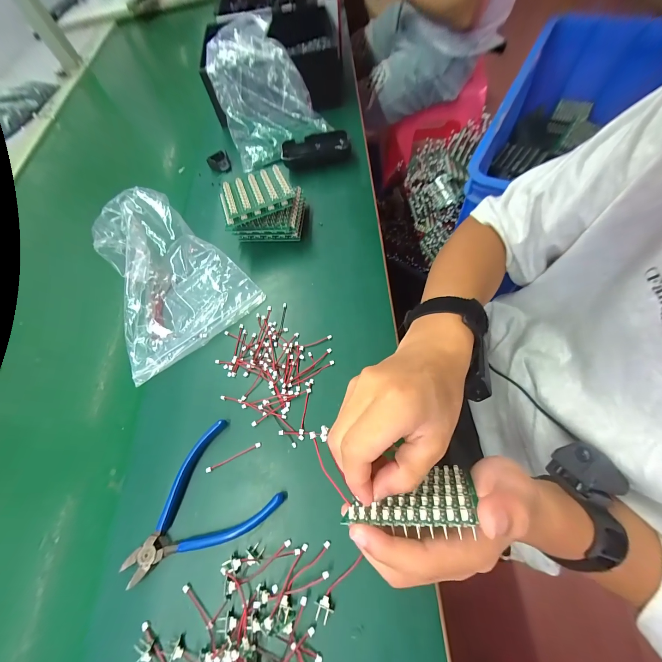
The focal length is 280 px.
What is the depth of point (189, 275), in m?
0.319
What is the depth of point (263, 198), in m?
0.359
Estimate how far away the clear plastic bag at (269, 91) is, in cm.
46.6
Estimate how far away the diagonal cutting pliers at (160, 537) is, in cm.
26.2
